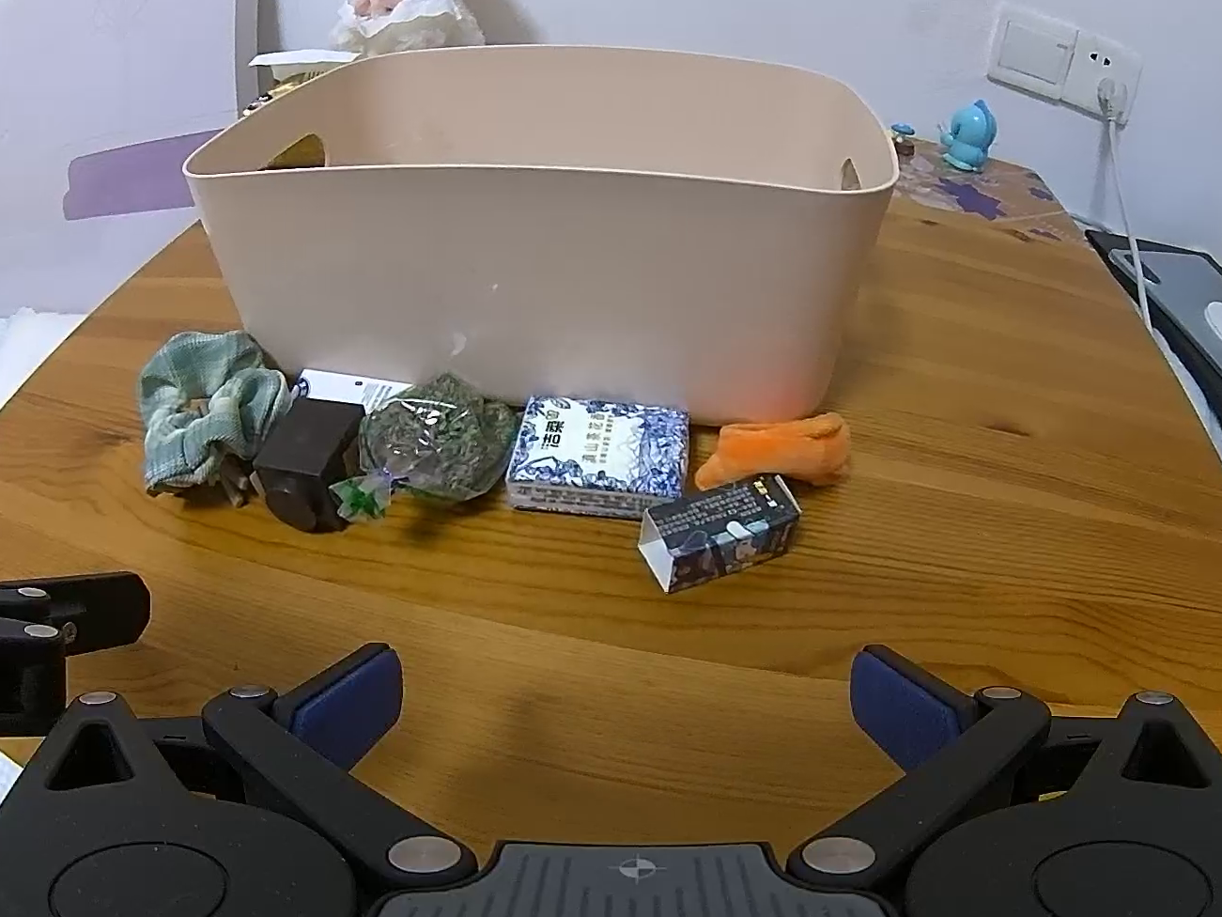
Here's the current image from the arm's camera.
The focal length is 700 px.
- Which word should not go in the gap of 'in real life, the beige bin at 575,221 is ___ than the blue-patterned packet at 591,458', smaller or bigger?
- smaller
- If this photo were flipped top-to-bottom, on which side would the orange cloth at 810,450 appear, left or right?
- right
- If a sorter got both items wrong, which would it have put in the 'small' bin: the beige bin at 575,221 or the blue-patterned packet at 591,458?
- the beige bin
